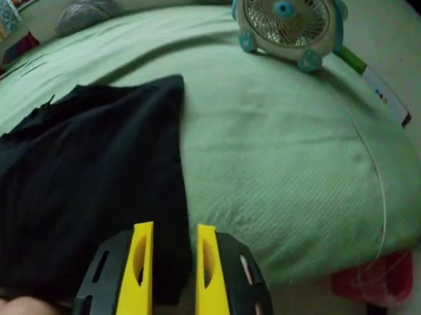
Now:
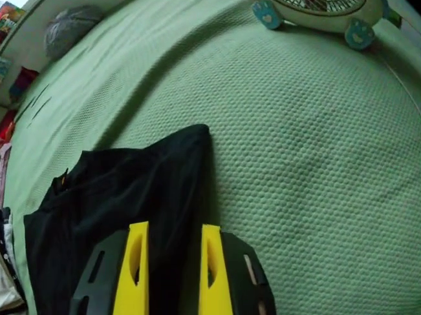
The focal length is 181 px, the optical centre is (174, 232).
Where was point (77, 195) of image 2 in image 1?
[54, 117]
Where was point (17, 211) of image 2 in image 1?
out of view
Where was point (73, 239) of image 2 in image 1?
[33, 152]
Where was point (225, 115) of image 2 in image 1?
[193, 81]
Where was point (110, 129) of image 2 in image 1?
[103, 77]
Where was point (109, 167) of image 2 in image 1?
[94, 98]
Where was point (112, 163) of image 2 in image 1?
[98, 95]
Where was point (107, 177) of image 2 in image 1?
[89, 103]
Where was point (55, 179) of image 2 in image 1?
[34, 110]
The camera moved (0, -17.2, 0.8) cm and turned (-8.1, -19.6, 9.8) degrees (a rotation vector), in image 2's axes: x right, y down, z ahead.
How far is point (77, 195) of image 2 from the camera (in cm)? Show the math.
Match in image 1: (54, 117)
Lens distortion: too large to triangulate
Estimated depth ≈ 31.5 cm
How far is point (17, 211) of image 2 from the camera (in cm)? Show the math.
Match in image 1: out of view, so can't triangulate
Estimated depth ≈ 51.9 cm
